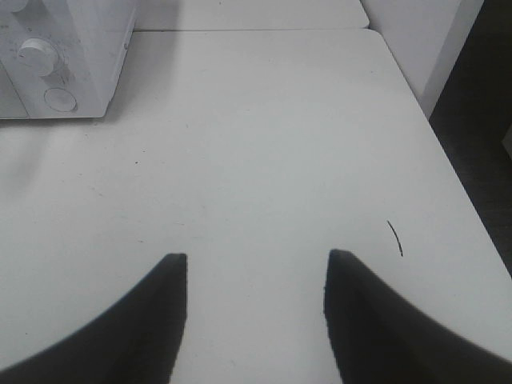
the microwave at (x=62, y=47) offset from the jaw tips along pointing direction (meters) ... 0.350
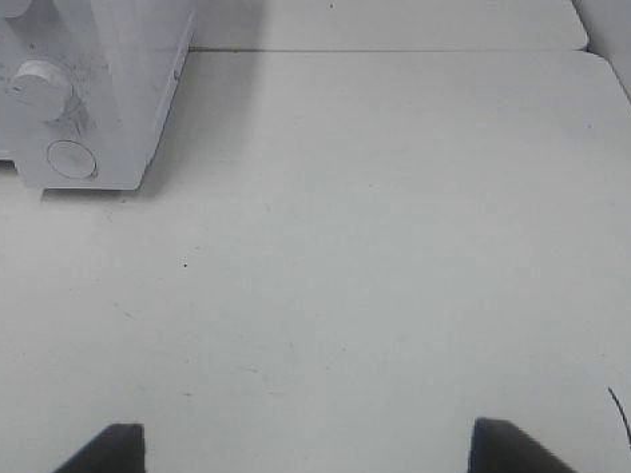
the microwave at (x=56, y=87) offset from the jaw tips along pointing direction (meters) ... 0.361
